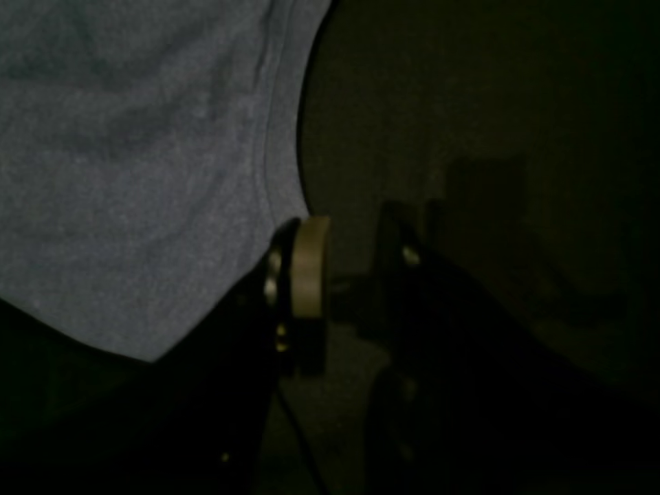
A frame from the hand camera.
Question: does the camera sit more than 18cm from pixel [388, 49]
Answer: Yes

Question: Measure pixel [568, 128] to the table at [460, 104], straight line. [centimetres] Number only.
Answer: 6.9

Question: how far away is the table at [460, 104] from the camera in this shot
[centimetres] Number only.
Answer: 23.6

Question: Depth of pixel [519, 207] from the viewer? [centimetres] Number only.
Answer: 22.8

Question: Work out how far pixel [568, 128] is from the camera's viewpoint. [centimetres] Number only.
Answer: 22.7

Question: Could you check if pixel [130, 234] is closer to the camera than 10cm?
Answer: No

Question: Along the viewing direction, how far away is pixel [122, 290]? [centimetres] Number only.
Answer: 25.2

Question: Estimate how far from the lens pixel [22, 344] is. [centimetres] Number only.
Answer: 25.9

